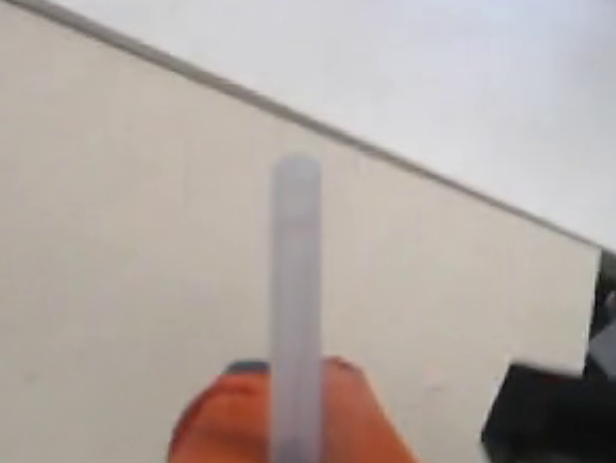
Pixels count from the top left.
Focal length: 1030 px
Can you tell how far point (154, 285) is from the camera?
~25.0 inches.

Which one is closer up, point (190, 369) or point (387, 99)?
Point (190, 369).

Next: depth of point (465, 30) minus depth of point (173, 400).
~21.2 inches.

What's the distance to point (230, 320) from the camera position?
~24.7 inches.

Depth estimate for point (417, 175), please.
~32.8 inches.

